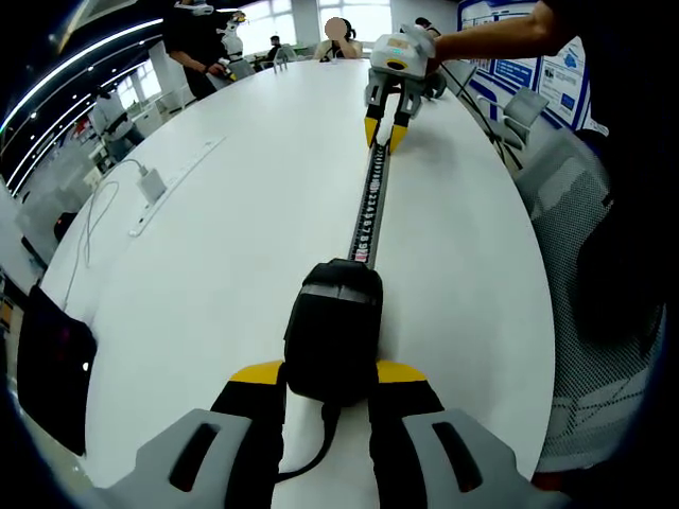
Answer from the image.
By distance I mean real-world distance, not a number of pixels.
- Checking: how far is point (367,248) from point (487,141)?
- ~17.2 inches
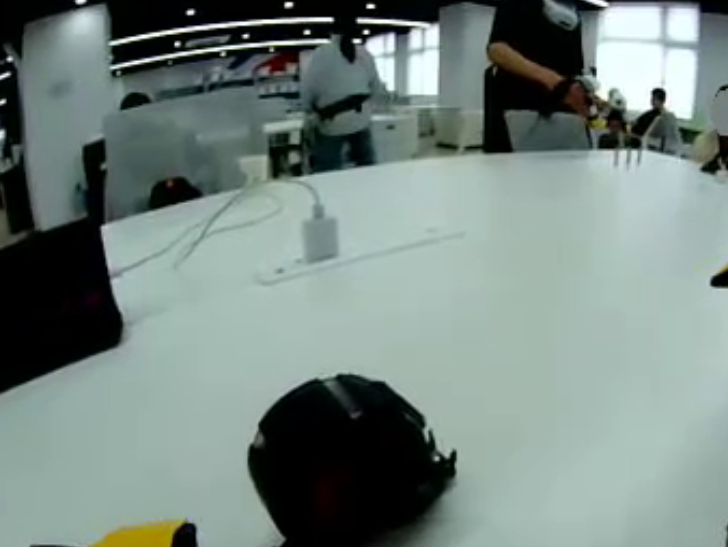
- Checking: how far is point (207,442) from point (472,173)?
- ~38.4 inches
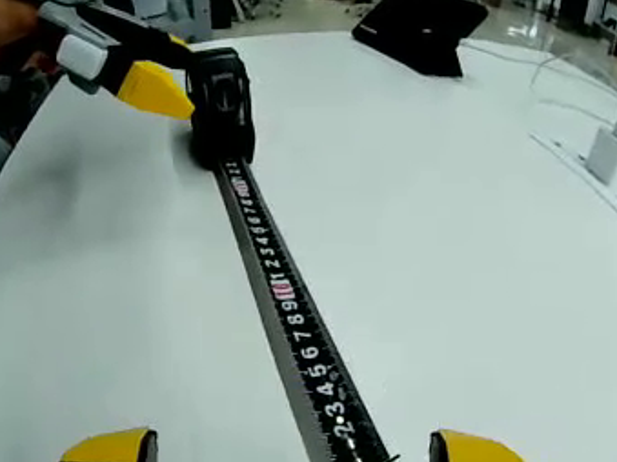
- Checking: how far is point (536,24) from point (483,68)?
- ~193.5 inches
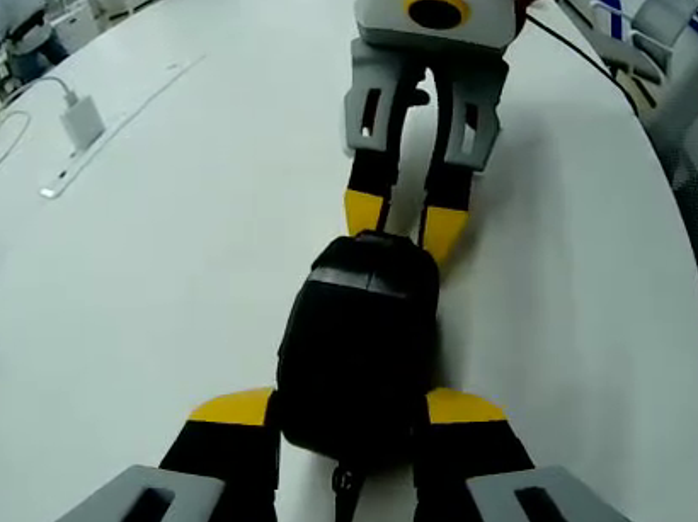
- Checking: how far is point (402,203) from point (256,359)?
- ~5.5 inches
